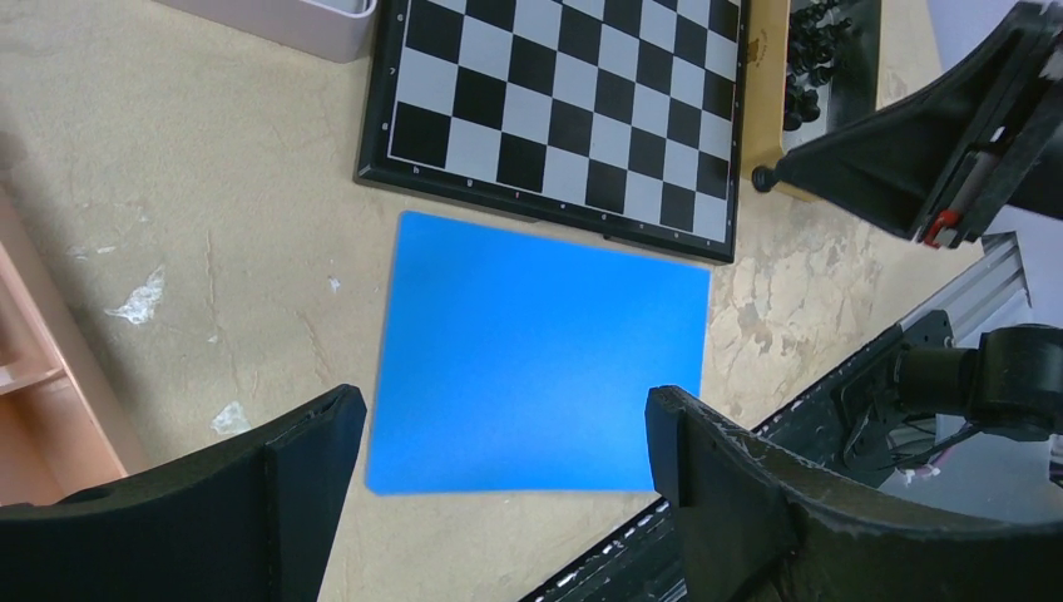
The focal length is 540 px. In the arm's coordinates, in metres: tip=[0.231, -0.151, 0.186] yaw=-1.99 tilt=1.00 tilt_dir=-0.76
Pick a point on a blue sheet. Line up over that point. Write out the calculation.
Blue sheet: pixel (540, 326)
Going straight down, the gripper lands at: (381, 374)
Gap right in the picture ≈ 0.098 m
Gap up in the picture ≈ 0.029 m
Picture right, in the arm's axes = (cos(yaw), sin(yaw)) = (cos(-1.99), sin(-1.99)) = (-0.407, -0.913)
Picture up, in the arm's axes = (-sin(yaw), cos(yaw)) = (0.913, -0.407)
Move = gap right * picture right + gap up * picture up = 0.098 * (-0.407, -0.913) + 0.029 * (0.913, -0.407) = (-0.013, -0.101) m
Target = tip + move = (0.231, -0.151) + (-0.013, -0.101) = (0.218, -0.252) m
Distance to move = sqrt((-0.013)^2 + (-0.101)^2) = 0.102 m
Already lined up (within 0.02 m)? 0.102 >= 0.02, so no
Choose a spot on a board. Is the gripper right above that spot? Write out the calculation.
Board: pixel (555, 107)
Going straight down, the gripper lands at: (381, 374)
Gap right in the picture ≈ 0.099 m
Gap up in the picture ≈ 0.168 m
Picture right, in the arm's axes = (cos(yaw), sin(yaw)) = (cos(-1.99), sin(-1.99)) = (-0.407, -0.913)
Picture up, in the arm's axes = (-sin(yaw), cos(yaw)) = (0.913, -0.407)
Move = gap right * picture right + gap up * picture up = 0.099 * (-0.407, -0.913) + 0.168 * (0.913, -0.407) = (0.113, -0.159) m
Target = tip + move = (0.231, -0.151) + (0.113, -0.159) = (0.344, -0.310) m
Distance to move = sqrt(0.113^2 + (-0.159)^2) = 0.195 m
Lined up (within 0.02 m)? 0.195 >= 0.02, so no
